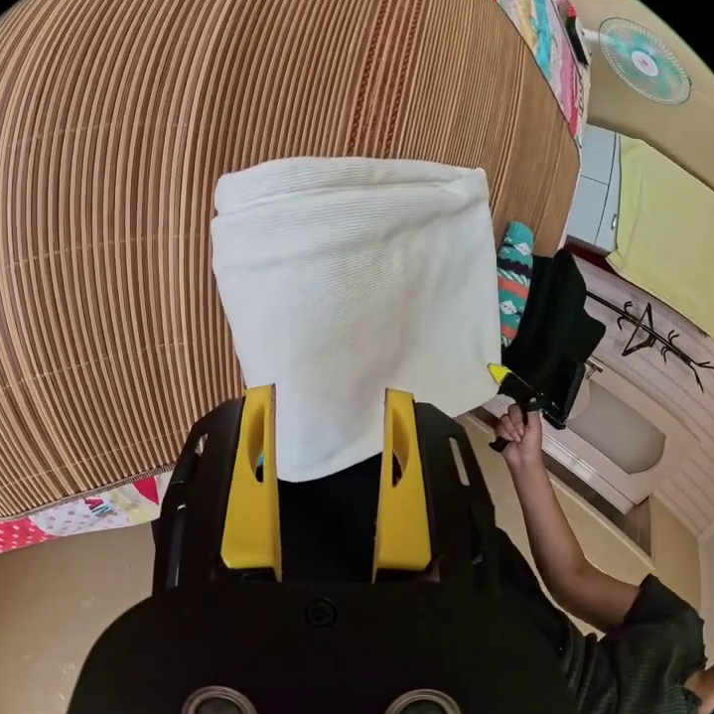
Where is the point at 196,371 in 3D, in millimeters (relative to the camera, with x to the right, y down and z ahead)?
(-185, 13, 290)

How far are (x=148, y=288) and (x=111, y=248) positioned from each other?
0.176 ft

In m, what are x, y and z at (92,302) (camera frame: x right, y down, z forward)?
(-0.238, -0.060, 0.185)

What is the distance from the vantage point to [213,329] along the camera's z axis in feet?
0.93

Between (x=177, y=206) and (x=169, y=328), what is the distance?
122 millimetres

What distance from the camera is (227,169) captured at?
218mm

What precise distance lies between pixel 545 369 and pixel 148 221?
84.8cm

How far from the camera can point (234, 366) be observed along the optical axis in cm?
32.1

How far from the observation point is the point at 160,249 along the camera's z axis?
0.21 meters

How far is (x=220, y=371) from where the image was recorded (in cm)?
31.3

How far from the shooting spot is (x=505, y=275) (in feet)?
1.91

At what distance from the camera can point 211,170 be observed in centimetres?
20.9

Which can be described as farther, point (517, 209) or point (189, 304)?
point (517, 209)

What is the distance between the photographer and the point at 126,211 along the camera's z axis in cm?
17.5

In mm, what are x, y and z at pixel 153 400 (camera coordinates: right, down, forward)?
(-232, 44, 265)

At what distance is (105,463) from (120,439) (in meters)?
0.04

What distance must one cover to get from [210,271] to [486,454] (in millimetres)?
1770

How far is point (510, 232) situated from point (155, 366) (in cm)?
72.1

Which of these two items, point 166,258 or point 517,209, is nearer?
point 166,258

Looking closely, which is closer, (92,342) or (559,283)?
(92,342)

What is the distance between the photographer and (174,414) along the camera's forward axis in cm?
29.0
